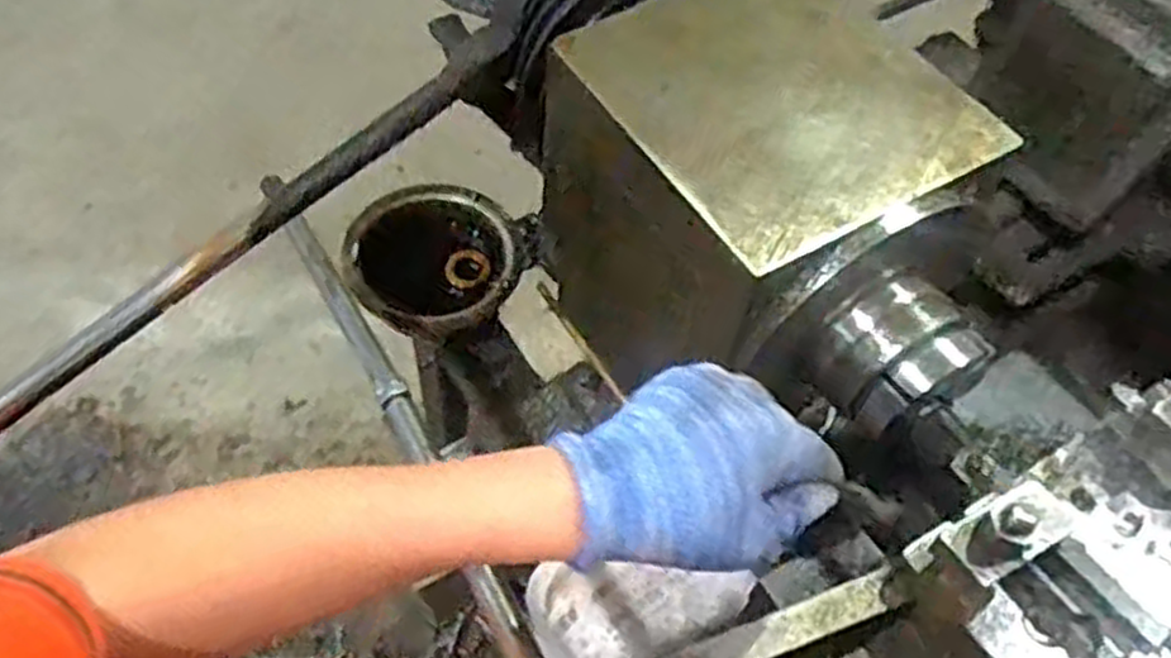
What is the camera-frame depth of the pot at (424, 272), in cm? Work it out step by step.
Edge pixels: (340, 260), (531, 260)
True size across the view ≈ 14.7 cm
Size in the image = 531 - 340 = 191 px
Focal length ≈ 940 px
Distance from the camera = focal length × true size / size in the image = 940 × 14.7 / 191 = 72.3 cm
